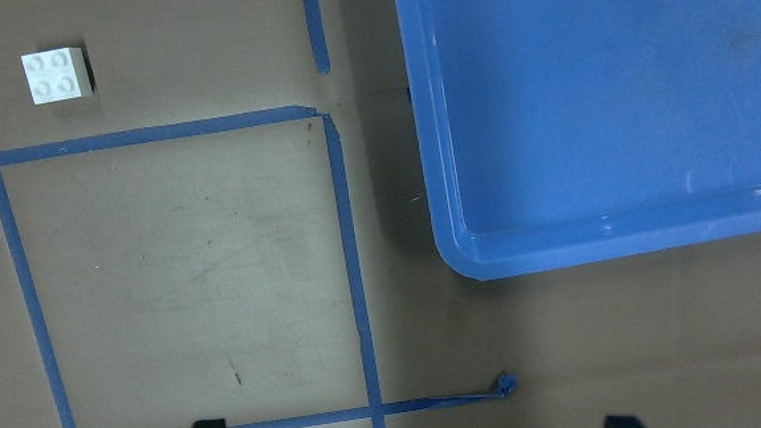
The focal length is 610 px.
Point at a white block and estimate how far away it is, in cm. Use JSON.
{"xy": [56, 72], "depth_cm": 40.1}
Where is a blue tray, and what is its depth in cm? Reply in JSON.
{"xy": [598, 29], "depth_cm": 41.7}
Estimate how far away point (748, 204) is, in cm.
42.9
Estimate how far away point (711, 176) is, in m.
0.443
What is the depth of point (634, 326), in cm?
47.2
